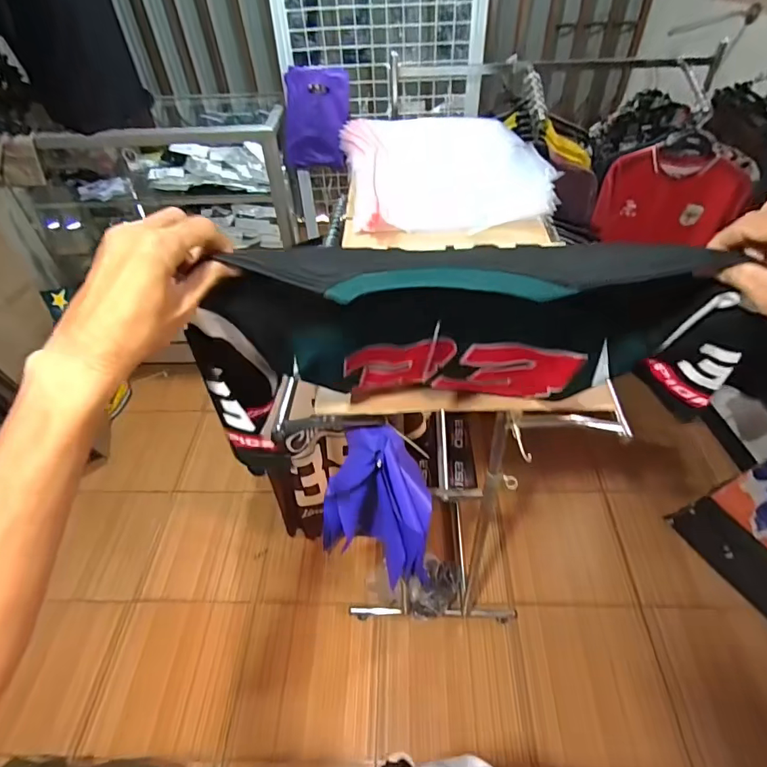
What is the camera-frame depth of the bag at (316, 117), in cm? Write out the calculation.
Opposite edges: (315, 66), (315, 168)
Physical size across the line of sight ≈ 32.4 cm
Size in pixels = 168 − 66 = 102 px
Focal length ≈ 480 px
Distance = focal length × physical size ÷ size in pixels = 480 × 32.4 ÷ 102 = 152.5 cm
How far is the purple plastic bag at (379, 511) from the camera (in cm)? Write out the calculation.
Opposite edges: (392, 426), (392, 589)
Physical size across the line of sight ≈ 28.6 cm
Size in pixels = 589 − 426 = 163 px
Distance = focal length × physical size ÷ size in pixels = 480 × 28.6 ÷ 163 = 84.2 cm
